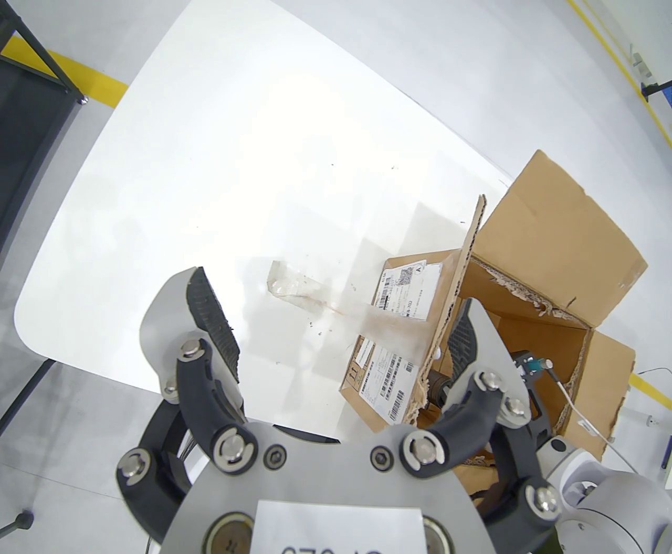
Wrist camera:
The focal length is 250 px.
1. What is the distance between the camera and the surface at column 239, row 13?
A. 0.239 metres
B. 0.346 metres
B. 0.346 metres
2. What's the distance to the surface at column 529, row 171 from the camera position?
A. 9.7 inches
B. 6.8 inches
A. 9.7 inches
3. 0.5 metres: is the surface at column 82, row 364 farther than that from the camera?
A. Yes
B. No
B. No
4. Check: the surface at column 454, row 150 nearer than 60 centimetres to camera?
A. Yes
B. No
A. Yes
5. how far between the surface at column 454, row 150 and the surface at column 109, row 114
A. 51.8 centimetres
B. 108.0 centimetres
B. 108.0 centimetres
